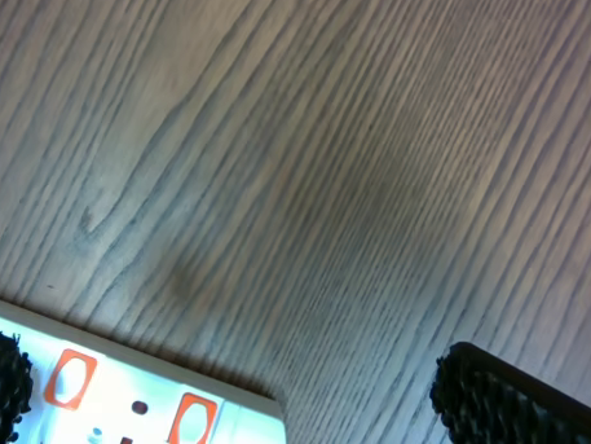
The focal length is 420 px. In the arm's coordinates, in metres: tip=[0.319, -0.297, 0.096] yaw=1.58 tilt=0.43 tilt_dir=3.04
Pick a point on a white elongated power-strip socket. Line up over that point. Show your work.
White elongated power-strip socket: at (113, 396)
Where the gripper would land: (232, 281)
Error right in the image ≈ -0.049 m
Error up in the image ≈ -0.045 m
Image right, in the arm's axes = (cos(yaw), sin(yaw)) = (cos(1.58), sin(1.58)) = (-0.009, 1.000)
Image up, in the arm's axes = (-sin(yaw), cos(yaw)) = (-1.000, -0.009)
Move = error right × image right + error up × image up = -0.049 × (-0.009, 1.000) + (-0.045) × (-1.000, -0.009) = (0.045, -0.049) m
Goal = tip + move = (0.319, -0.297) + (0.045, -0.049) = (0.364, -0.346) m
Distance to move = √(0.045² + (-0.049)²) = 0.067 m
Lined up before the move (within 0.02 m)? 0.067 ≥ 0.02, so no
